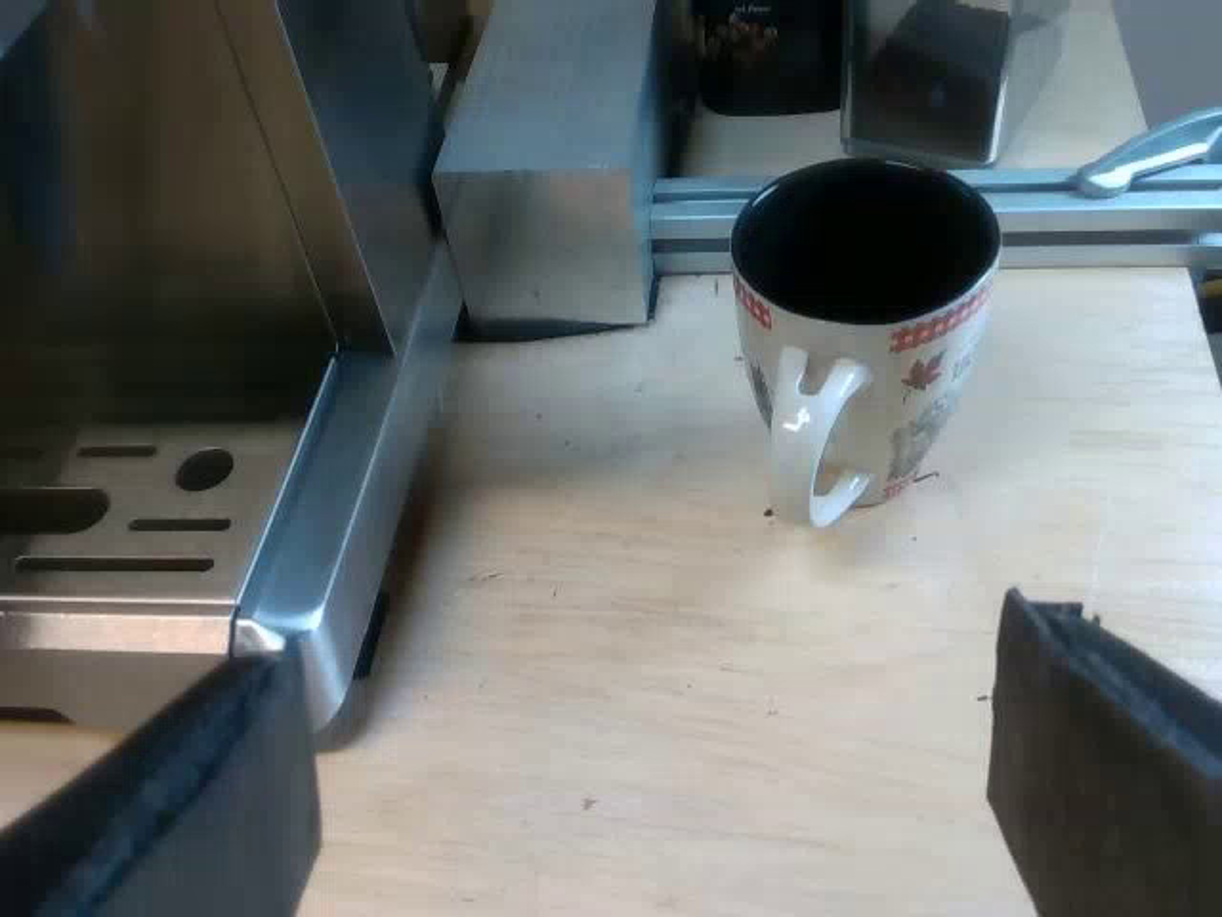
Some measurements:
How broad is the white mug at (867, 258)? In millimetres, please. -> ~72 millimetres.
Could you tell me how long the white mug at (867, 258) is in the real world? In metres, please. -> ~0.115 metres.
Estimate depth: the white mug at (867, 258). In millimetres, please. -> ~401 millimetres.
